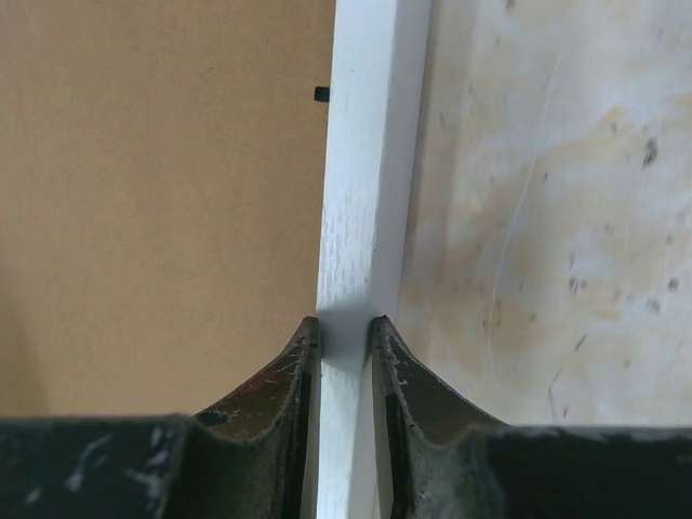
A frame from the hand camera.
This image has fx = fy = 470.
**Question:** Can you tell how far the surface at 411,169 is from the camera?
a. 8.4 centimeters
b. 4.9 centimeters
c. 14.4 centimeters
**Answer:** c

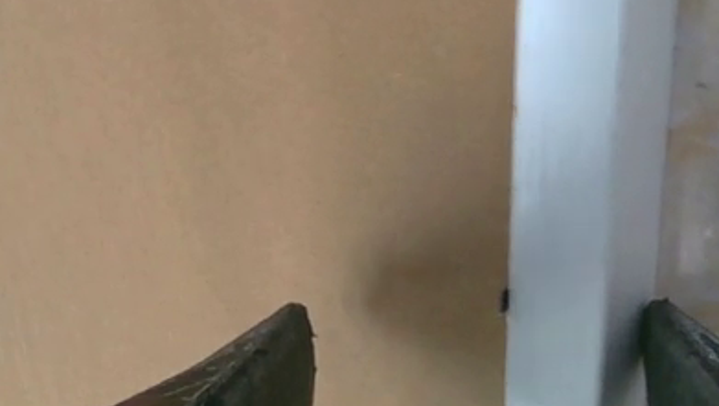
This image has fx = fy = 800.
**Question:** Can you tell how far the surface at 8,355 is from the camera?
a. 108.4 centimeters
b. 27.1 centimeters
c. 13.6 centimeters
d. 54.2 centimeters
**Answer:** b

